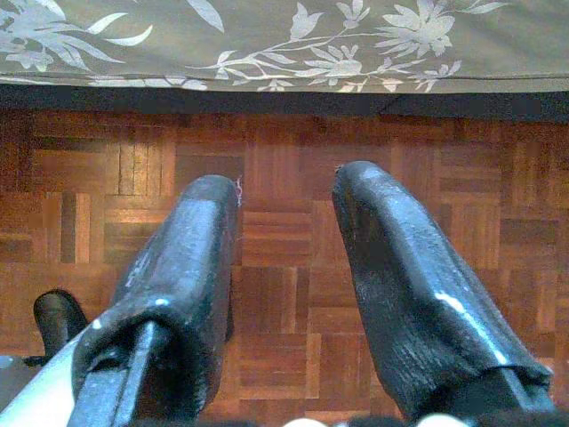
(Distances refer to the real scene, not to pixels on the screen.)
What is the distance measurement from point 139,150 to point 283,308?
16.26 inches

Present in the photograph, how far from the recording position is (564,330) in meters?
0.797

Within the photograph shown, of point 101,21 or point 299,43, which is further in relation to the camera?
point 299,43

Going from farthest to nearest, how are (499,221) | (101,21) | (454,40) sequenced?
(499,221) → (454,40) → (101,21)

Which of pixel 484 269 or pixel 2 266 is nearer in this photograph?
pixel 2 266

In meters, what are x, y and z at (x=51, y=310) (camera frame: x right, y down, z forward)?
(-0.416, 0.178, 0.636)

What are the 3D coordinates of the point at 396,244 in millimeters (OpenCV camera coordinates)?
(19, 6, 62)

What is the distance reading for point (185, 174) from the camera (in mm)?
684

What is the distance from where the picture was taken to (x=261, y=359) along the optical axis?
0.724 metres

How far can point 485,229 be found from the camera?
2.497 ft

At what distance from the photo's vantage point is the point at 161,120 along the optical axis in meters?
0.677

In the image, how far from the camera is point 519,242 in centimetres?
77.2

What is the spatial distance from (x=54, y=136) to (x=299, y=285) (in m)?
0.540

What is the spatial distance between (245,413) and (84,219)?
19.64 inches

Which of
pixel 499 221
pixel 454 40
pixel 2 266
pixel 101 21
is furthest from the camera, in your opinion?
pixel 499 221

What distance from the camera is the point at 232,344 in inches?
28.15

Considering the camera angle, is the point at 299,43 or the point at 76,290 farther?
the point at 76,290

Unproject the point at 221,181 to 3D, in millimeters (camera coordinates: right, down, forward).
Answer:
(-15, -7, 87)

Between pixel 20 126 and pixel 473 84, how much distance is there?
0.752 metres

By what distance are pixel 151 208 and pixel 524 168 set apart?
773 millimetres

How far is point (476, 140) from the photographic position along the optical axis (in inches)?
29.33

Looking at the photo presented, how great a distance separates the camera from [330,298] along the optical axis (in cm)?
72.6

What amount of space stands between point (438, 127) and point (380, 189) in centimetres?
74.1
